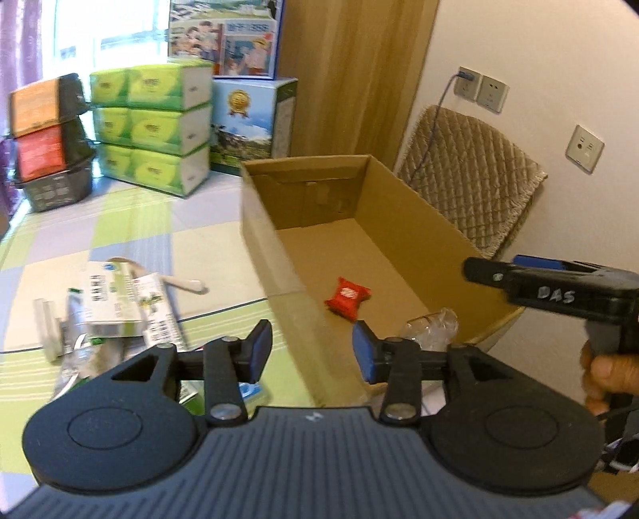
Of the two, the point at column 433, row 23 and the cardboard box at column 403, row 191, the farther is the point at column 433, row 23.
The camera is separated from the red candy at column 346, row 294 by 37 centimetres.
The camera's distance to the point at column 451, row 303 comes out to 36 centimetres.
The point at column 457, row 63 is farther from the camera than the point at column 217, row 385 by 59 centimetres.
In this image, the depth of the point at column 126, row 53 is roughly 109 centimetres.
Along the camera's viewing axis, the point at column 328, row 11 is 54 centimetres out.
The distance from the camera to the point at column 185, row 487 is 4 centimetres.
